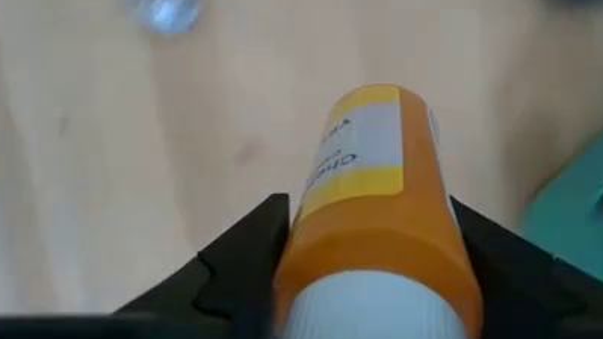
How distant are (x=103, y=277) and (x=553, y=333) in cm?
33.6

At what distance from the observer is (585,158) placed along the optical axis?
0.348m

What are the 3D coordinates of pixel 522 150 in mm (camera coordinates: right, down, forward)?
(167, -14, 364)

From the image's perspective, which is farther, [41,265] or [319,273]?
[41,265]

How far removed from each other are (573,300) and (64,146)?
0.334m

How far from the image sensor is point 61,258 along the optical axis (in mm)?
342

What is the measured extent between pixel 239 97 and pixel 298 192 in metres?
0.079

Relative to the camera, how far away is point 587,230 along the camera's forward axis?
0.943 feet

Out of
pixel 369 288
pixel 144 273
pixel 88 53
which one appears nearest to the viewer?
pixel 369 288

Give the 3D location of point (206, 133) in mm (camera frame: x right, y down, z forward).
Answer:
(-66, -25, 340)

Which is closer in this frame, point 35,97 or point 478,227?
point 478,227

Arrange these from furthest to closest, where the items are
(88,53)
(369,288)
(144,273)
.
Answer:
(144,273)
(88,53)
(369,288)

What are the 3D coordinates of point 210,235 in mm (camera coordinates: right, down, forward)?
(-63, 45, 350)

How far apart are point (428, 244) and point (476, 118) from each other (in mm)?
311

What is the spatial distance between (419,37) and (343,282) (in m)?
0.307

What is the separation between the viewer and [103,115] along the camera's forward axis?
0.332 meters

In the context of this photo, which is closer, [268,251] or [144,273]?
[268,251]

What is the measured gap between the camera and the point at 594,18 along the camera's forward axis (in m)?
0.356

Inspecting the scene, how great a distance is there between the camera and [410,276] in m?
0.072

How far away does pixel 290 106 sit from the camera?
343 millimetres

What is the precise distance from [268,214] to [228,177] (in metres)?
0.255

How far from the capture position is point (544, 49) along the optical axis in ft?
1.167

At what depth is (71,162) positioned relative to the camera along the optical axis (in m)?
0.334
